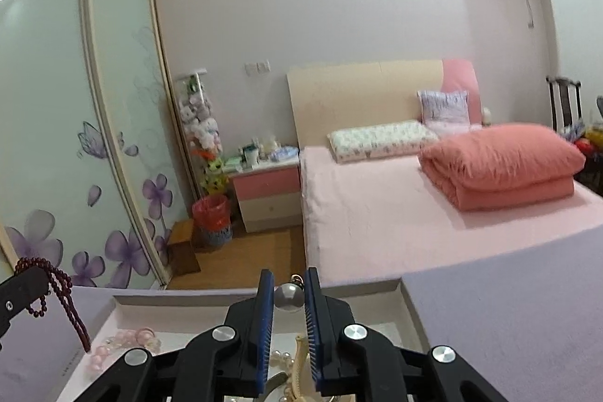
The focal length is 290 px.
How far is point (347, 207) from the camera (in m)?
1.154
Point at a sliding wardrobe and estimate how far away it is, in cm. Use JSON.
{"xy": [50, 149], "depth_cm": 84.6}
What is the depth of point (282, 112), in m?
2.014
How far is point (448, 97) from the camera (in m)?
1.743
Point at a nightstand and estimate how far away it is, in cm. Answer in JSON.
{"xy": [267, 191], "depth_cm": 187.6}
